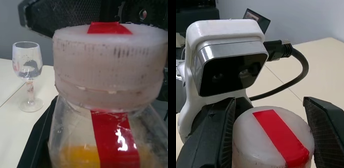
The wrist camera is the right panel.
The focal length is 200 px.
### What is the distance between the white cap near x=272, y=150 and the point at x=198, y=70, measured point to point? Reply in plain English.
Straight-line distance, the white cap near x=272, y=150 to the point at x=198, y=70: 2.4 inches.

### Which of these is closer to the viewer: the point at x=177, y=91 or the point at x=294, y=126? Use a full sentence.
Looking at the point at x=177, y=91 and the point at x=294, y=126, what sits nearer the lens is the point at x=294, y=126.

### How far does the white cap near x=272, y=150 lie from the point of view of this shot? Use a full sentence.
From the lens, the white cap near x=272, y=150 is about 3.1 inches away.

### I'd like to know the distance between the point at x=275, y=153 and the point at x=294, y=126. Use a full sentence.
The vector from the point at x=275, y=153 to the point at x=294, y=126 has a length of 0.7 inches.

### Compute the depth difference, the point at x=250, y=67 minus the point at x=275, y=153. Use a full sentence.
The depth of the point at x=250, y=67 minus the depth of the point at x=275, y=153 comes out to 1.6 inches.

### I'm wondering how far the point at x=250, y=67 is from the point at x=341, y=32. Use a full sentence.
The straight-line distance between the point at x=341, y=32 and the point at x=250, y=67 is 31.2 inches.

